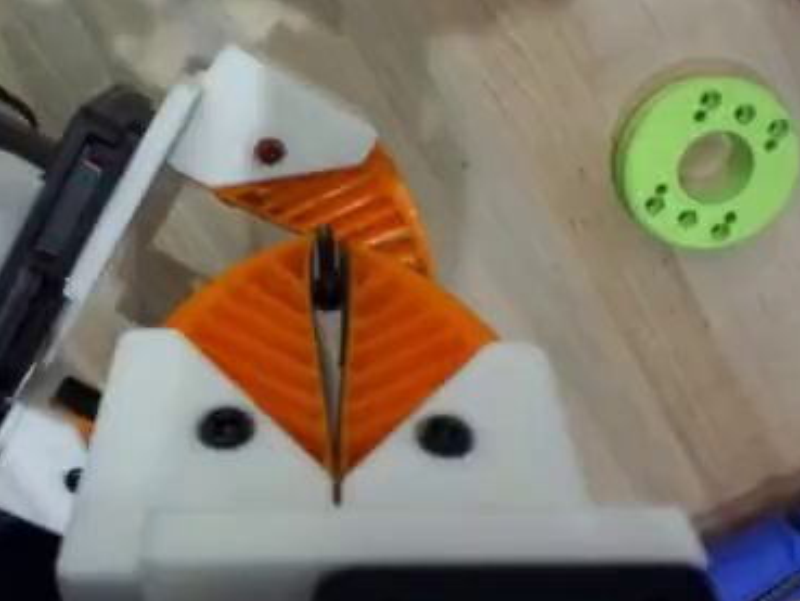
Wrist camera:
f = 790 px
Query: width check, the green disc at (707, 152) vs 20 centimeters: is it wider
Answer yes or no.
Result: no
